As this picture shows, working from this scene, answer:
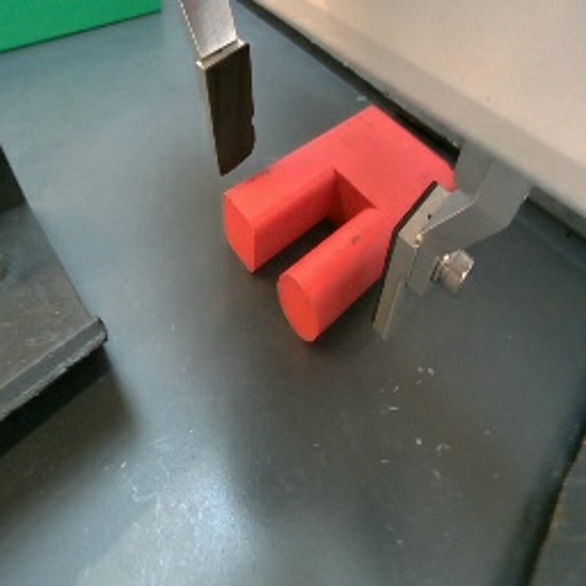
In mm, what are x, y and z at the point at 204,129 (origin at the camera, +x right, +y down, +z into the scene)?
(-50, -75, 219)

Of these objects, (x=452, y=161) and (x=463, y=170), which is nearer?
(x=463, y=170)

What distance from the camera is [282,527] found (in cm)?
11.6

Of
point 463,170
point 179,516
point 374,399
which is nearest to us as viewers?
point 463,170

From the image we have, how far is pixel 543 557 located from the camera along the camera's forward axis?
108 mm

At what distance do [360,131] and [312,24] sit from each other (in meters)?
0.111

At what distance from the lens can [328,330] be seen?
15.4 cm

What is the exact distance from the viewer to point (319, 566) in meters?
0.111

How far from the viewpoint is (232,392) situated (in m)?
0.137

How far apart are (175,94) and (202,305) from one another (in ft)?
0.441

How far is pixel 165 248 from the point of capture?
170 mm

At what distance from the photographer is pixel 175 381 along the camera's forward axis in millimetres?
138

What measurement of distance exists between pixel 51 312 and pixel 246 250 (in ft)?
0.263

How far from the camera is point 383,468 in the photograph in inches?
5.02

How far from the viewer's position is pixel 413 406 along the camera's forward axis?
0.140 metres

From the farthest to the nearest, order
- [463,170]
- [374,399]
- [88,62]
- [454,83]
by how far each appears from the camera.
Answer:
[88,62], [374,399], [463,170], [454,83]

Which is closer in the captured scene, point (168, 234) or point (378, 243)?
point (378, 243)

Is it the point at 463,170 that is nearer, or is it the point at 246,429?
the point at 463,170

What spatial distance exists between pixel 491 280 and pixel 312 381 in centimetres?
10.1

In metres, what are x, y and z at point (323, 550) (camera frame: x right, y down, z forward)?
(0.012, 0.062, 0.113)

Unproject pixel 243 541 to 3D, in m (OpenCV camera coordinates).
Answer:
(-0.014, 0.059, 0.113)
